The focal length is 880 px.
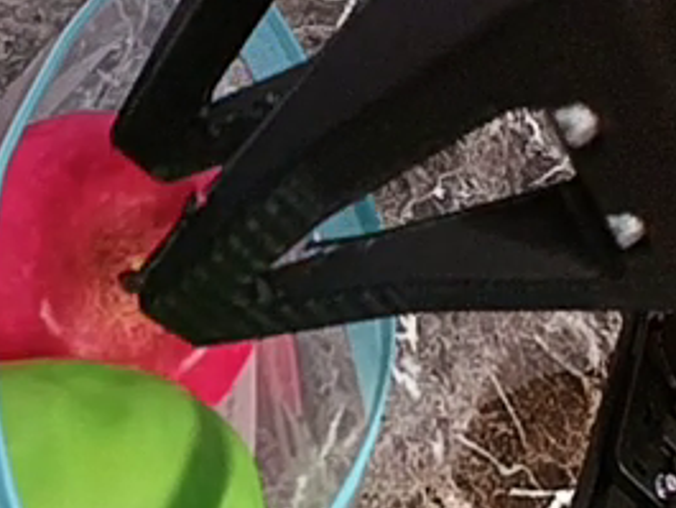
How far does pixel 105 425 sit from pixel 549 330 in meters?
0.351

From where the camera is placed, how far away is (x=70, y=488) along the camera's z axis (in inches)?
4.60

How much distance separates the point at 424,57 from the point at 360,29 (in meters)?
0.011

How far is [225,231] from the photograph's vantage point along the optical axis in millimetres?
105

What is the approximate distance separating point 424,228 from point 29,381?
0.209ft

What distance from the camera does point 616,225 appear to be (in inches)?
4.25

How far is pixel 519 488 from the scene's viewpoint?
37.4 cm

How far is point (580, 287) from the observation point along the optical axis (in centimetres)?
11.4

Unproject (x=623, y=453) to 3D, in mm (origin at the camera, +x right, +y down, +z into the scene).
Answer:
(144, 93, 413)

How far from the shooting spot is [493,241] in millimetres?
118

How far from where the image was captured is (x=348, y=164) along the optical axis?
0.095 meters

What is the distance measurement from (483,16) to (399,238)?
47mm

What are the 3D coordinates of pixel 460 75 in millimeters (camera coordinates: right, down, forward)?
(12, -17, 82)

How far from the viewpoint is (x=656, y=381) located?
17.90 inches

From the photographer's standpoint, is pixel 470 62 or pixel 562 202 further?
pixel 562 202

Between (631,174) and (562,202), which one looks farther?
(562,202)

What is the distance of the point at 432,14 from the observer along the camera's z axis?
3.26 inches

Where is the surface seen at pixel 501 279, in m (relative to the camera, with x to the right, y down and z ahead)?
(0.022, 0.003, 0.115)

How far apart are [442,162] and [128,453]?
37.1 centimetres
